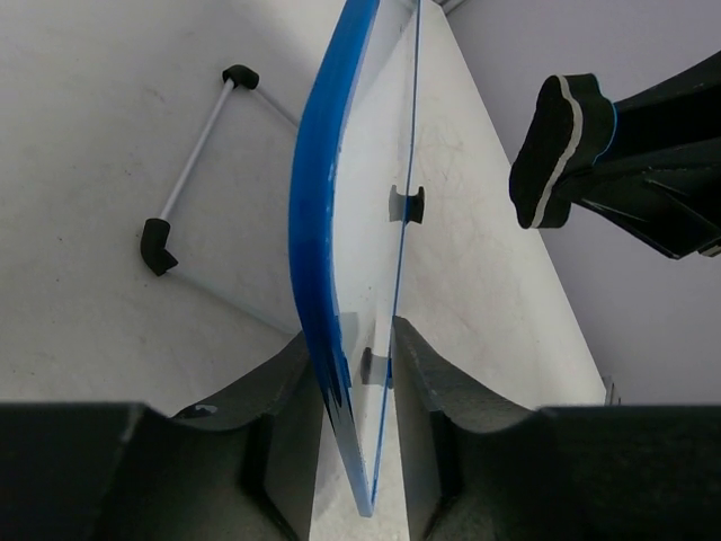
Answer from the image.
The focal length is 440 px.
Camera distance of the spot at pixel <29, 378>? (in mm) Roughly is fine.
Around 149 mm
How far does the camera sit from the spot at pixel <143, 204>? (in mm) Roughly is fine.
Around 201 mm
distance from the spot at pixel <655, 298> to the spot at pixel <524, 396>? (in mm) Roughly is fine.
Around 412 mm
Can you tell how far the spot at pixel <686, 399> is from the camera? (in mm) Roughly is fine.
Around 740 mm
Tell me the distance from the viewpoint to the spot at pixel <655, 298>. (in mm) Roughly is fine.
Around 725 mm
